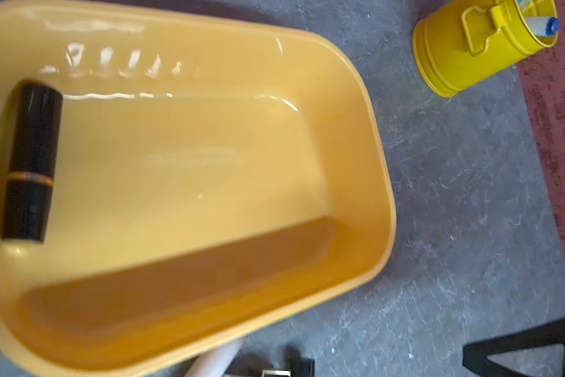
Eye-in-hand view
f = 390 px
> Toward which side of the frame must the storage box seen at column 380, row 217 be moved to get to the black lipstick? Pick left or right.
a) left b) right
a
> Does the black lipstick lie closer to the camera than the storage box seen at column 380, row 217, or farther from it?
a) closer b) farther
a
